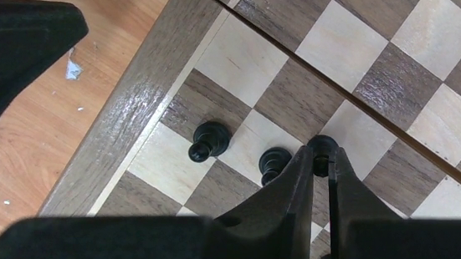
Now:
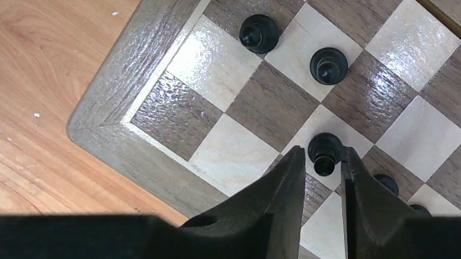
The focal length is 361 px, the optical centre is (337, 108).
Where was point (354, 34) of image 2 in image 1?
[298, 135]
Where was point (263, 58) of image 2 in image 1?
[216, 158]
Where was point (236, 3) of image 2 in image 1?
[189, 111]
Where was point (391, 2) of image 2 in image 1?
[330, 106]
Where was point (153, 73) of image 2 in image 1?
[116, 172]
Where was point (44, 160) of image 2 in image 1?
hidden
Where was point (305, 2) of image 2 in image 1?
[252, 108]
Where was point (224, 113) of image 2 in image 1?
[183, 206]
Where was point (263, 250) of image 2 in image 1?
on the gripper
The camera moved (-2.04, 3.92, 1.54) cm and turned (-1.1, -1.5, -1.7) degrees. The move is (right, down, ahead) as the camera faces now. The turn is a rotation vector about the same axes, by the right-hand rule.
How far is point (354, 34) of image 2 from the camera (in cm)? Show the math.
Same point in image 1: (298, 135)
Lens distortion: small
Corrected for the turn = (298, 135) rotated by (1.1, 1.5, 1.7) degrees = (307, 127)
Shift in y = 127 - 34 = 93 px
Pixels from centre = 127 - 108 = 19 px
Depth = (focal length · move down - pixels from centre · move ahead) / shift = (361 · 3.92 - 19 · 1.54) / 93 = (1415.12 - 29.26) / 93 = 1385.86 / 93 = 14.9 cm
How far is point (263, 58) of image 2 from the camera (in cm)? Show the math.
Same point in image 1: (216, 158)
Lens distortion: small
Corrected for the turn = (216, 158) rotated by (1.1, 1.5, 1.7) degrees = (225, 147)
Shift in y = 147 - 58 = 89 px
Pixels from centre = 147 - 108 = 39 px
Depth = (focal length · move down - pixels from centre · move ahead) / shift = (361 · 3.92 - 39 · 1.54) / 89 = (1415.12 - 60.06) / 89 = 1355.06 / 89 = 15.2 cm
